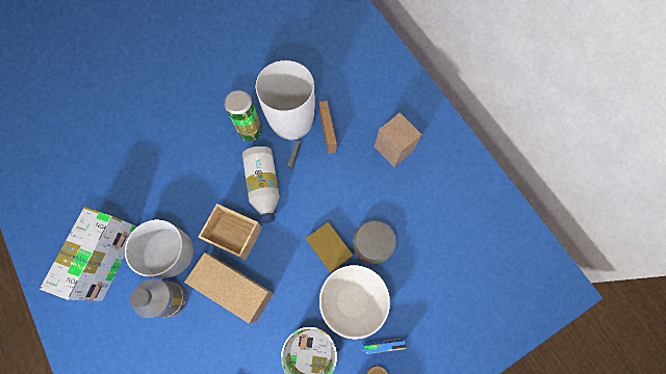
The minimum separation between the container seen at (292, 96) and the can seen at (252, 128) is 1.3 cm.
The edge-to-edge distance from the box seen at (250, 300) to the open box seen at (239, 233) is 2.0 cm.
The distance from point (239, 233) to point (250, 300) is 16.1 cm.
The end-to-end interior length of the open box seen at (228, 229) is 8.4 cm.
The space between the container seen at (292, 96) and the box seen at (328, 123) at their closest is 1.2 cm.
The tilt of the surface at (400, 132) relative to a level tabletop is 0 degrees.
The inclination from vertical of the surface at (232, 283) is 90 degrees.
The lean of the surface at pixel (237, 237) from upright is 90 degrees.
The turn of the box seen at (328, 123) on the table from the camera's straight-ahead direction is 14 degrees.
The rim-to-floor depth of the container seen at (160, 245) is 6.7 cm.
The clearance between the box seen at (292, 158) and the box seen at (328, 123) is 5.7 cm.
